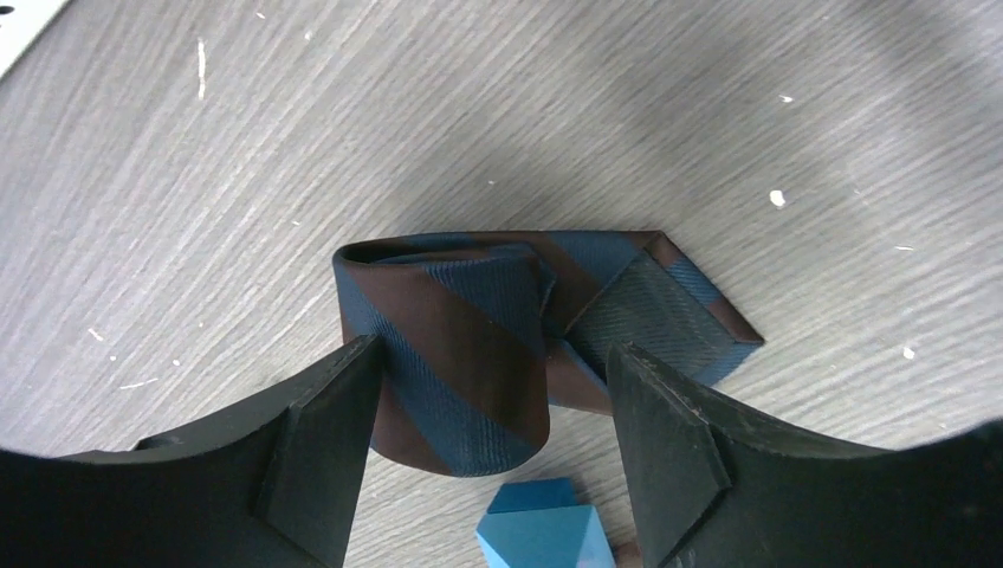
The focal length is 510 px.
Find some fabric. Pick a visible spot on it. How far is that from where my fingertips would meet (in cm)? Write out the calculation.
Where the fingertips would meet: at (490, 348), depth: about 14.9 cm
Fabric: at (499, 310), depth: about 14.3 cm
Forward = object depth - fingertip depth = 14.3 - 14.9 = -0.6 cm
Right of the fingertips: about 0.3 cm
Down from the fingertips: about -1.1 cm
Straight-line distance = sqrt(forward^2 + right^2 + down^2) = sqrt((-0.6)^2 + 0.3^2 + (-1.1)^2) = 1.3 cm
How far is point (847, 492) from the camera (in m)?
0.048
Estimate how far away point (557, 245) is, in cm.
18.2
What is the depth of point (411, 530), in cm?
25.3
